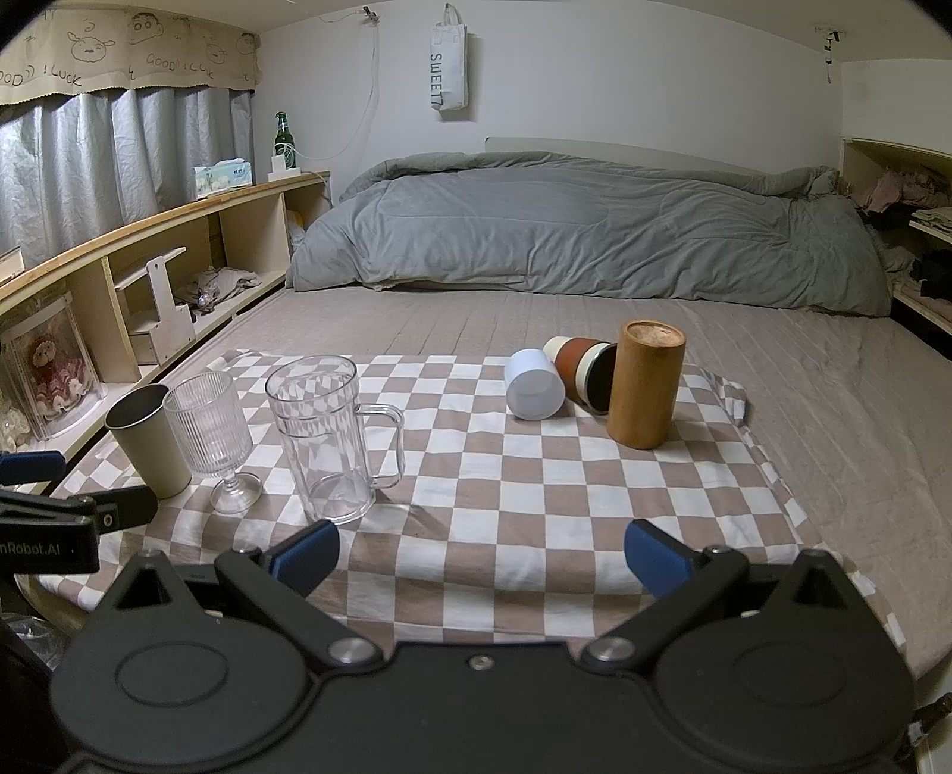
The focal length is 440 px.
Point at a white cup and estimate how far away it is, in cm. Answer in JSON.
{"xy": [534, 385], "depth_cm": 47.4}
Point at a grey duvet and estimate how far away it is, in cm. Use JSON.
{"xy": [517, 221], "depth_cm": 109.6}
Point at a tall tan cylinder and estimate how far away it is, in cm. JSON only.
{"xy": [649, 358], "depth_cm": 39.3}
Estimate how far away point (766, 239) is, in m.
1.065
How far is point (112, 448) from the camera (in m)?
0.466
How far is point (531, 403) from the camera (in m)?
0.484
